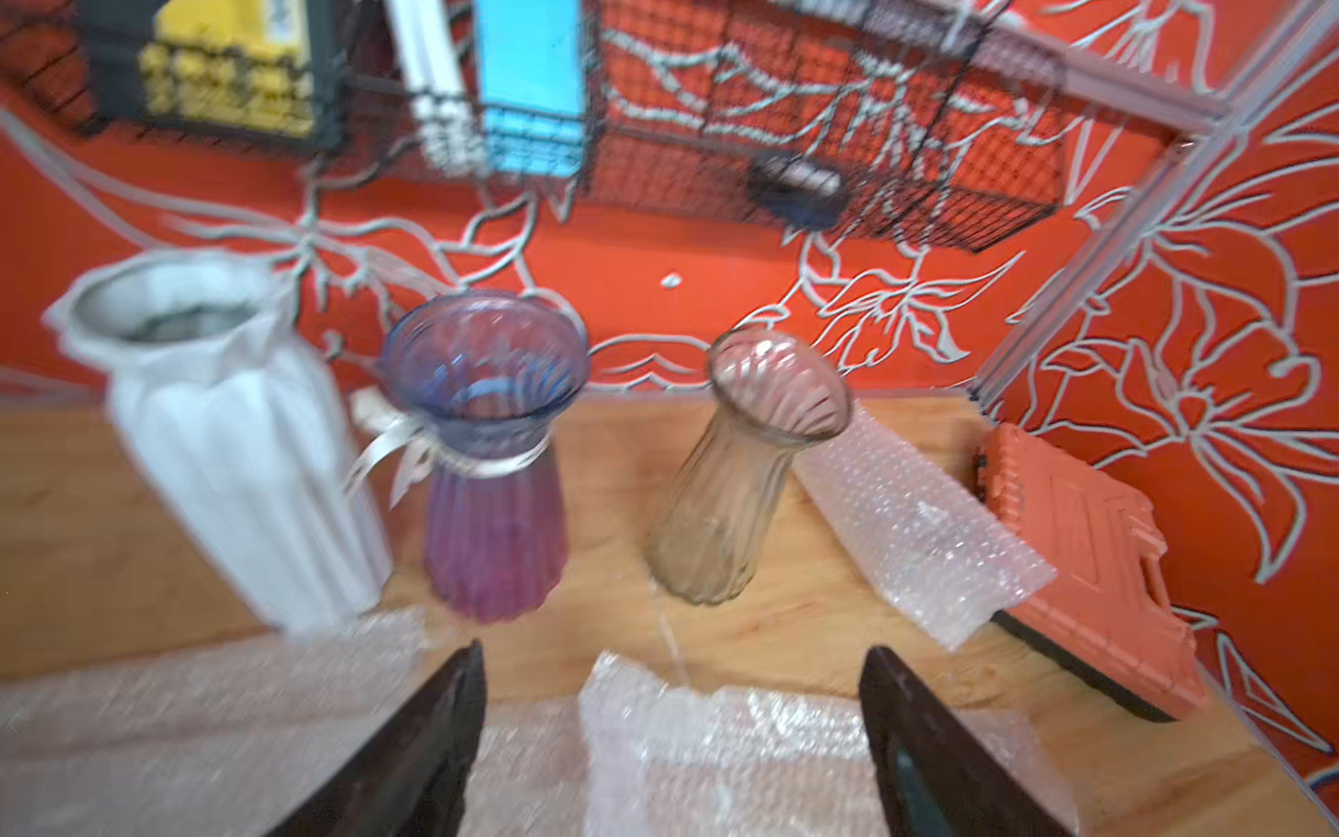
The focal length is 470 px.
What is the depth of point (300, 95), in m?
0.218
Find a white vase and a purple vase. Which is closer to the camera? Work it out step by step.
White vase: pixel (231, 464), depth ≈ 21.3 cm
Purple vase: pixel (494, 508), depth ≈ 27.6 cm
Depths: 21.3 < 27.6
Closer: white vase
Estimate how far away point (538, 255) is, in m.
0.448
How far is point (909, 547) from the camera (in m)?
0.400
